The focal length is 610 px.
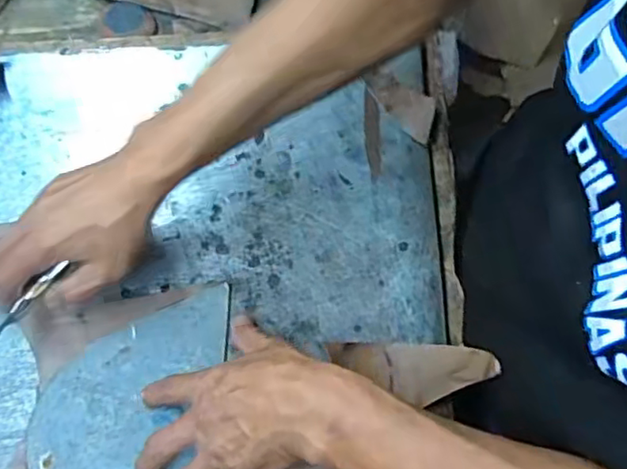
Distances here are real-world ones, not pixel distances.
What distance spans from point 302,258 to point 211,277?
0.075m

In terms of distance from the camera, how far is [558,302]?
0.334 meters

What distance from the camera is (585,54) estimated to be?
0.918ft

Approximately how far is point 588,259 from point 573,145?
57 millimetres

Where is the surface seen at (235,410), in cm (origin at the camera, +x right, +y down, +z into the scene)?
(-4.8, 10.6, 37.6)

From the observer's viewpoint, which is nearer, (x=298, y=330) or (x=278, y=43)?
(x=278, y=43)

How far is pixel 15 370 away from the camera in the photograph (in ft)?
1.545

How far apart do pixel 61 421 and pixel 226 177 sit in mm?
230

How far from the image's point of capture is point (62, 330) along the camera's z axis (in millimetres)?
474

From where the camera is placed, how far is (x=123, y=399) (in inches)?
18.10

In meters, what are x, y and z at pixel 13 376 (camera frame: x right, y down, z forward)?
(-0.229, 0.108, 0.469)

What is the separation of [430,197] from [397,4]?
0.617ft

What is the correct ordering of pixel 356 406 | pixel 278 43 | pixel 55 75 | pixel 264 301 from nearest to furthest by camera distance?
pixel 356 406, pixel 278 43, pixel 264 301, pixel 55 75

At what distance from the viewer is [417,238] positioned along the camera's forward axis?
50.5 cm

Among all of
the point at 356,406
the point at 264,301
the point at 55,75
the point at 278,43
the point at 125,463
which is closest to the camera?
the point at 356,406

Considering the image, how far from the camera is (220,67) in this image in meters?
0.402

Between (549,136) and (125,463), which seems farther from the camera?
(125,463)

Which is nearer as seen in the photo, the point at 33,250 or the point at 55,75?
the point at 33,250

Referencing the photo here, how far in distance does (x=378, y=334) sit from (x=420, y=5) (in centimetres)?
24.3

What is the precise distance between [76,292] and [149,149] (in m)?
0.113

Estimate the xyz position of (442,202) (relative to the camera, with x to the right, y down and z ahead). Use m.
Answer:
(0.109, -0.028, 0.520)

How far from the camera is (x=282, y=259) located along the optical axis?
19.82 inches

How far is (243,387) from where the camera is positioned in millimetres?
376
